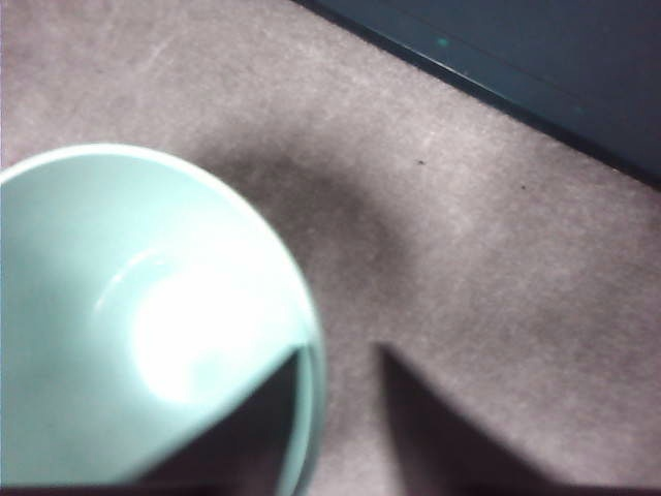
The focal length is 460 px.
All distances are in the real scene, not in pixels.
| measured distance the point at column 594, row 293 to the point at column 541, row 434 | 1.9 inches |
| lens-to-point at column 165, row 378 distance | 6.3 inches |
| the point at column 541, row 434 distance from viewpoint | 5.8 inches |
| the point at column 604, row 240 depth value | 5.8 inches |
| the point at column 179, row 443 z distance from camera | 6.1 inches |
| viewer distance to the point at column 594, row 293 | 5.8 inches |
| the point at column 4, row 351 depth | 5.6 inches |
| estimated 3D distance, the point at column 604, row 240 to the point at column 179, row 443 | 6.0 inches |
